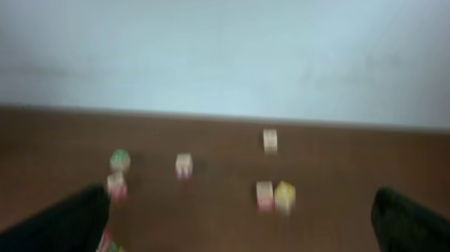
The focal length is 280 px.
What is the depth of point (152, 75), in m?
0.726
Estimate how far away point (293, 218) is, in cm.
50.5
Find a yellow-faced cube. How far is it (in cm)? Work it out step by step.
Location: (286, 191)
Edge pixels: (280, 211), (289, 184)
Size in pixels = √((289 - 280)² + (211 - 184)²) = 28 px
Physical size ≈ 5.4 cm
Distance from the camera = focal length · physical size / size in pixels = 280 · 5.4 / 28 = 54.0 cm
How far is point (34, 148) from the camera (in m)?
0.711
